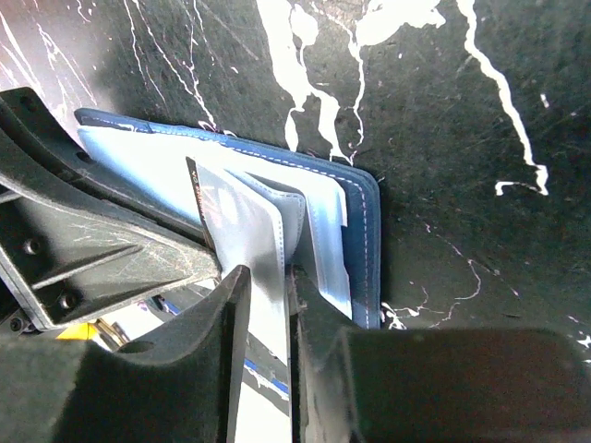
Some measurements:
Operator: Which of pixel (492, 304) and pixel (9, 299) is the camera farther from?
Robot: pixel (9, 299)
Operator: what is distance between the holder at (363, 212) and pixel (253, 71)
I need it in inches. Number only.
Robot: 2.0
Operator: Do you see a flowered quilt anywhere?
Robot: no
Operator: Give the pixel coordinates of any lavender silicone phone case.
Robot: not in this picture
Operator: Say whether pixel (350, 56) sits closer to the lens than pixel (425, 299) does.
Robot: yes
